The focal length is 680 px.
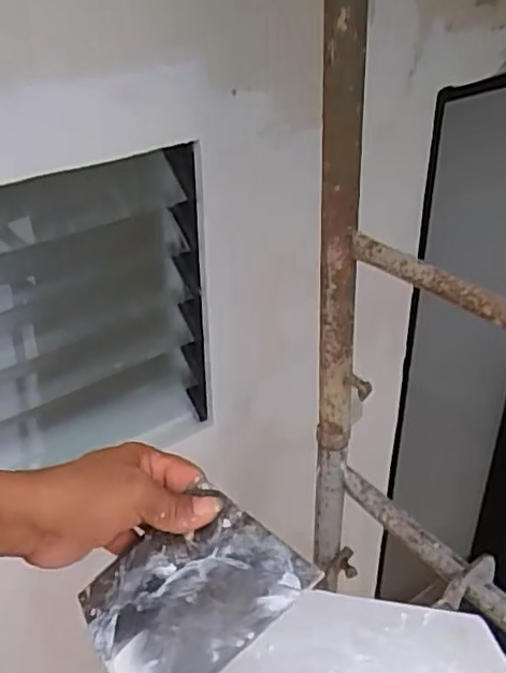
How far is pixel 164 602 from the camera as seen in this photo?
0.427 m

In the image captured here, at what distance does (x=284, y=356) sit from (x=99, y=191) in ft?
1.921

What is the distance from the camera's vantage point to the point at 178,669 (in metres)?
0.409

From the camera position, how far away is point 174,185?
1.083 metres

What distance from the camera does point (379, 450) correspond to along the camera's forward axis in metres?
1.935

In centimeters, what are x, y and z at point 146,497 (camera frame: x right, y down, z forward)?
(-6.4, 9.6, 40.4)

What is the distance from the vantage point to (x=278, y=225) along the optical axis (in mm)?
1319

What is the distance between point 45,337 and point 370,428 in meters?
1.074

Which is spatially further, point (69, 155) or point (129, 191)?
point (129, 191)

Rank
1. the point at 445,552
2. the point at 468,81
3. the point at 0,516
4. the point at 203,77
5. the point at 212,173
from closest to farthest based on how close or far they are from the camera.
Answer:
the point at 0,516 < the point at 445,552 < the point at 203,77 < the point at 212,173 < the point at 468,81

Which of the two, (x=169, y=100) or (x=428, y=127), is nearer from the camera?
(x=169, y=100)

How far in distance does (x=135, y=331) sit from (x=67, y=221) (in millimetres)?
279

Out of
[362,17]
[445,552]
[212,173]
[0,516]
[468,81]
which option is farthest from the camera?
[468,81]

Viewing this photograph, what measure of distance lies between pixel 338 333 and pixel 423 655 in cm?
37.0

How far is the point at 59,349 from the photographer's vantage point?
3.725 feet

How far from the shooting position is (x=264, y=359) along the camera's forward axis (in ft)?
4.767

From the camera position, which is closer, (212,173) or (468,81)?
(212,173)

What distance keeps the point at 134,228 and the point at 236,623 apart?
78.6 centimetres

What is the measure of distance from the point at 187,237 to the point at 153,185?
0.409ft

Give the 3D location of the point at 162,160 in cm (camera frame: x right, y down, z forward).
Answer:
(-13.8, -26.9, 104.6)

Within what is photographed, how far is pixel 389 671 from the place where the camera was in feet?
2.296

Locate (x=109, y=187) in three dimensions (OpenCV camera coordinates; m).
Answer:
(-0.215, -0.223, 1.018)

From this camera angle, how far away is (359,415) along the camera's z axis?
6.118 ft
